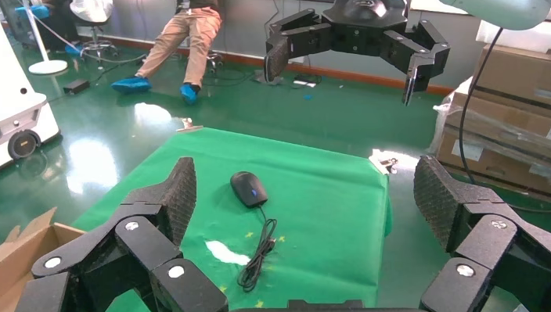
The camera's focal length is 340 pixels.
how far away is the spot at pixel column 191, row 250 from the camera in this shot Its depth is about 2.1 ft.
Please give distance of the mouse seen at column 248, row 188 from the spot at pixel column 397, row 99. It comes to 8.4 ft.
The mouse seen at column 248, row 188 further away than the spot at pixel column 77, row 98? No.
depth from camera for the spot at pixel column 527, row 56 It's 5.0 ft away.
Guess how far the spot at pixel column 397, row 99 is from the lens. Roughly 9.7 ft.
